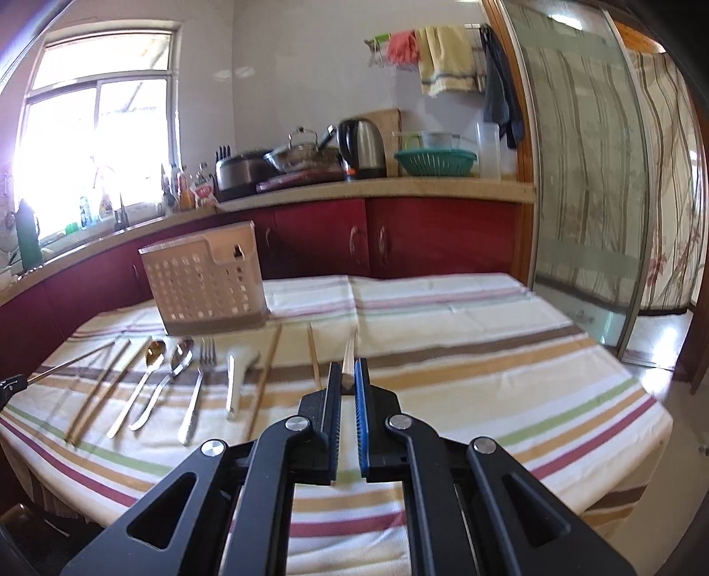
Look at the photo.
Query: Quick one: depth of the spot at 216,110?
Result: 1375 millimeters
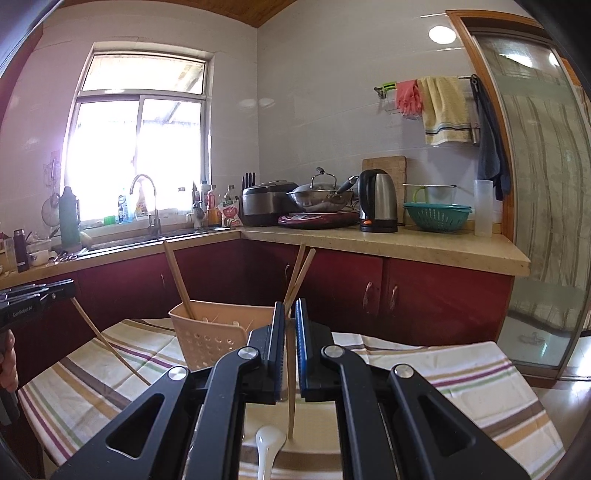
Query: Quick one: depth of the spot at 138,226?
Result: 1216 millimeters
